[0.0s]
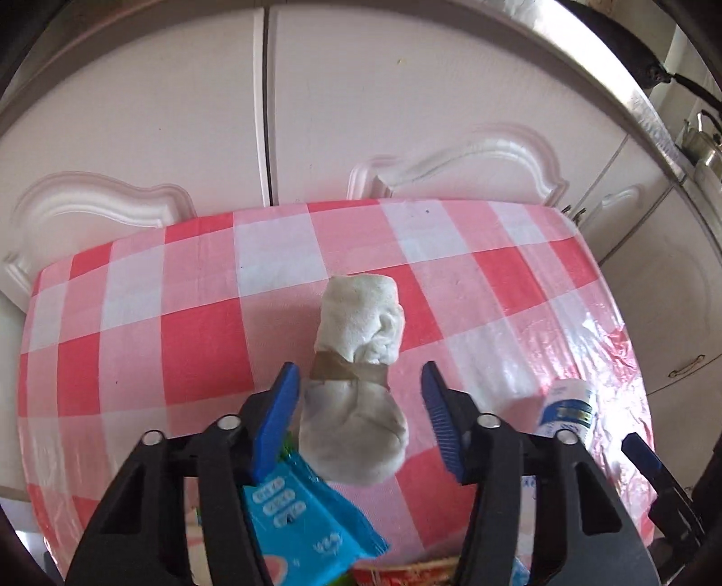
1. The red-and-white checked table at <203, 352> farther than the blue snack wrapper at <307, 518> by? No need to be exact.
The red-and-white checked table at <203, 352> is 0.05 m farther back.
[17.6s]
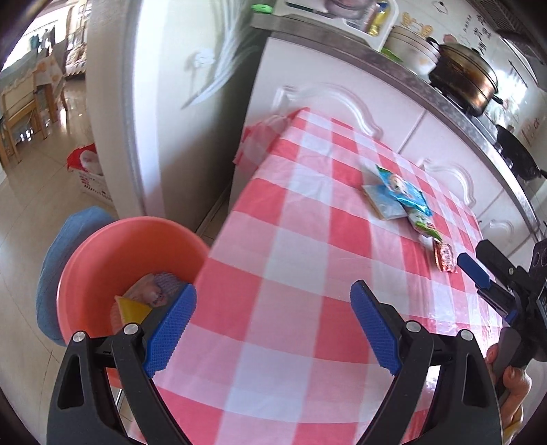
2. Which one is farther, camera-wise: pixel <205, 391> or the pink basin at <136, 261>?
The pink basin at <136, 261>.
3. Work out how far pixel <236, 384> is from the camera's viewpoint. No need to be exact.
Looks like 0.11 m.
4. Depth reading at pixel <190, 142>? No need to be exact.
It's 0.47 m away.
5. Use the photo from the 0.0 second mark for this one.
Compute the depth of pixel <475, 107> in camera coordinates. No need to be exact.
Estimated at 0.16 m.
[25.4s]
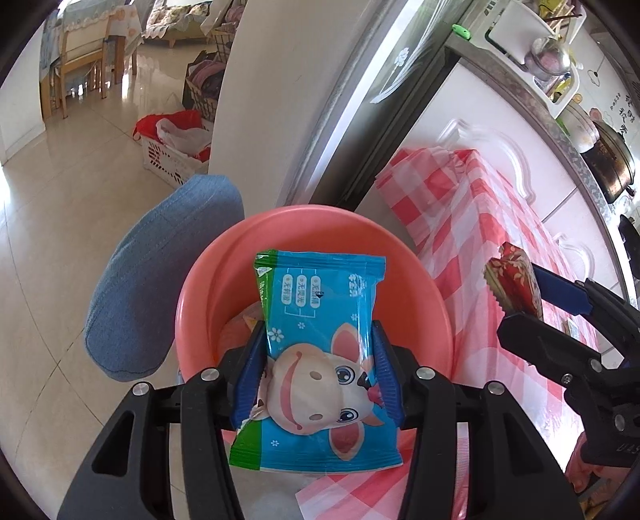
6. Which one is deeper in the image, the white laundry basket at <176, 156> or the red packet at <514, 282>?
It's the white laundry basket.
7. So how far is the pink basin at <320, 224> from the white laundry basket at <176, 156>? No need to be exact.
About 0.74 m, straight-line.
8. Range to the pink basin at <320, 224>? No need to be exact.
That's 0.22 m.
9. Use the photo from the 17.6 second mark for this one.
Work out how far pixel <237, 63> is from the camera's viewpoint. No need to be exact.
Close to 0.44 m.
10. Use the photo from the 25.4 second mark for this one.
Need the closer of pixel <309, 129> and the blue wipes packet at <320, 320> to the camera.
I'd say the blue wipes packet at <320, 320>.
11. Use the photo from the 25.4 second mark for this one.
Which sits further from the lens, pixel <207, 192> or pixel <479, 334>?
That would be pixel <207, 192>.
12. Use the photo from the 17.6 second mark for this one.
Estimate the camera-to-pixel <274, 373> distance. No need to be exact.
Approximately 0.13 m.
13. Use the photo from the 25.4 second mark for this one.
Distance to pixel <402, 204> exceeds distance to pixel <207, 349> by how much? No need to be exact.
by 0.42 m
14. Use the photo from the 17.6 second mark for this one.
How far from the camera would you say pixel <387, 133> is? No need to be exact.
Maybe 0.43 m.
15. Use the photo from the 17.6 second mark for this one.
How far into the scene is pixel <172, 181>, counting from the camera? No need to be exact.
0.47 m, roughly.
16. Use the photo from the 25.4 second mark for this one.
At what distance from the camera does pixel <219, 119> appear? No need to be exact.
Looks like 0.36 m.
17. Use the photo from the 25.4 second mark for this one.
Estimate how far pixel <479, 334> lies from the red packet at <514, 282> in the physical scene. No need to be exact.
Best guess: 0.08 m.
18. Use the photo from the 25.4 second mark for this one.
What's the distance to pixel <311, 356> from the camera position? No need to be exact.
That's 0.10 m.
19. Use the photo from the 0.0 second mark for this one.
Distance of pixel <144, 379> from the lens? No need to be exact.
0.12 m, roughly.
